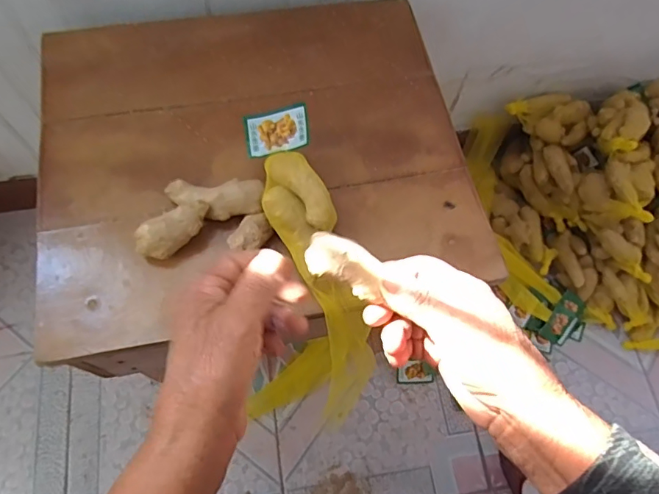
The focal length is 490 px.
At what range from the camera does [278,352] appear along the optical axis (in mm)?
785

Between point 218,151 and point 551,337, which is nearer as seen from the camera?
point 218,151

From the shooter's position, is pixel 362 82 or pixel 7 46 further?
pixel 7 46

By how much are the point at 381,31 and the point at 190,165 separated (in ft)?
0.831

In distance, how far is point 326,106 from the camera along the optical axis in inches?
19.37

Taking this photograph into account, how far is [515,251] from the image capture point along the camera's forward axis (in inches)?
32.41

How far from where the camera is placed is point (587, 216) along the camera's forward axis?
2.547 feet

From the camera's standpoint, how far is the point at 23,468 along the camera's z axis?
0.713m

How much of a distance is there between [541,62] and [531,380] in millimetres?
607

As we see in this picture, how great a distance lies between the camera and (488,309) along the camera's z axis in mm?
292

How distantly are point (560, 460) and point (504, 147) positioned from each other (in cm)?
69.6

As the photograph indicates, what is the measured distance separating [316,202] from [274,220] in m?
0.038

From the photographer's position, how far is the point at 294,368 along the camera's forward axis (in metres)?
0.774

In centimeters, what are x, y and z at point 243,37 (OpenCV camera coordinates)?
(-9.3, -22.6, 52.6)

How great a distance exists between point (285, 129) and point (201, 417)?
26.3 centimetres

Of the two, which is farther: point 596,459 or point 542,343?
point 542,343

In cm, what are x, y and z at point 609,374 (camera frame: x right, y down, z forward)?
(45.2, 20.6, 79.0)

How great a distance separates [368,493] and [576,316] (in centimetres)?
43.9

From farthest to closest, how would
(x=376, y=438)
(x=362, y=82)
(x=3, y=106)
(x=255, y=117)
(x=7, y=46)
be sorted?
(x=376, y=438)
(x=3, y=106)
(x=7, y=46)
(x=362, y=82)
(x=255, y=117)

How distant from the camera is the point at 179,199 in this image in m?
0.424

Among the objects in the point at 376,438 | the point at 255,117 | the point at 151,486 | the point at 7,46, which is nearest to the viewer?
the point at 151,486

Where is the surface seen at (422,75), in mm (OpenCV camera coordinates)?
(97, -178, 508)

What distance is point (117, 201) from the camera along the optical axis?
440 mm
